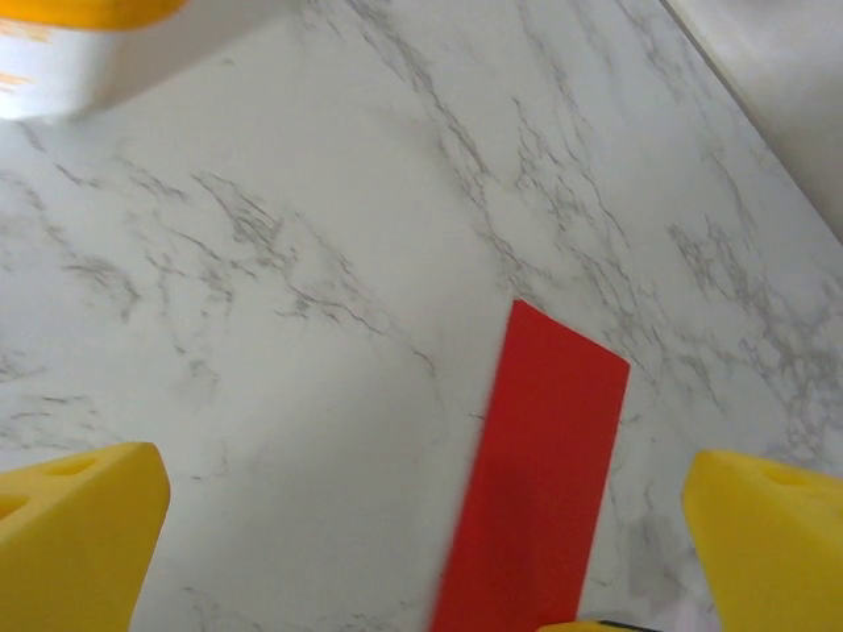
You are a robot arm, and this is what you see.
Prompt: State the lateral offset of the red paper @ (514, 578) with respect to the gripper tips. Give it in centimeters.
Response: 4.5 cm right to line up with the red paper.

Prompt: If I want the jaws centered on the red paper vertically in the wrist view, how far up or down do I go? Give it in centimeters.
Response: Move 17.1 cm down.

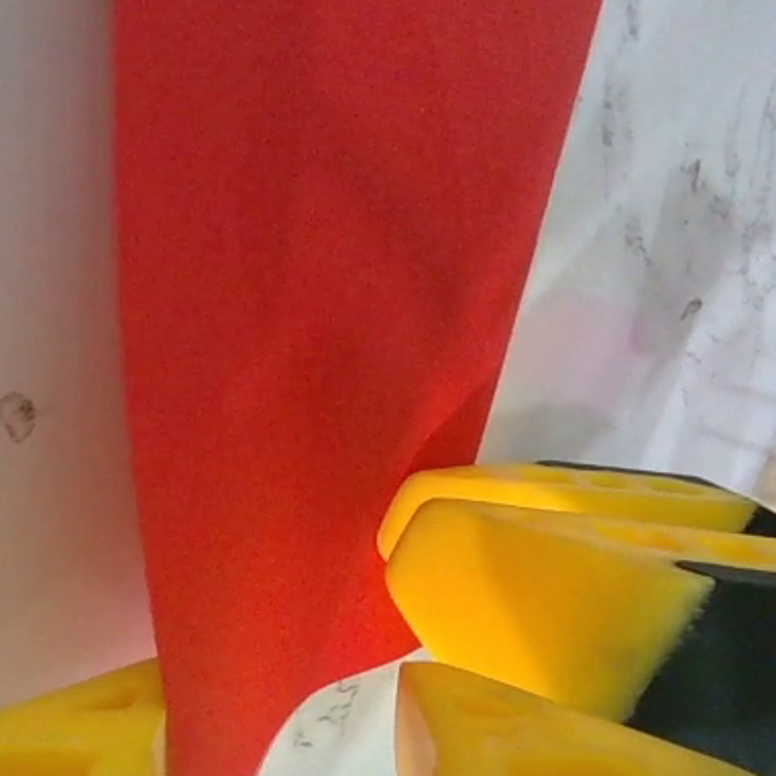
Prompt: State the lateral offset of the red paper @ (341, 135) with respect to the gripper tips. Give it in centimeters.
Response: 0.5 cm right to line up with the red paper.

Prompt: If I want the jaws centered on the red paper vertically in the wrist view, how far up or down do I go? Give it in centimeters.
Response: Move 5.8 cm up.

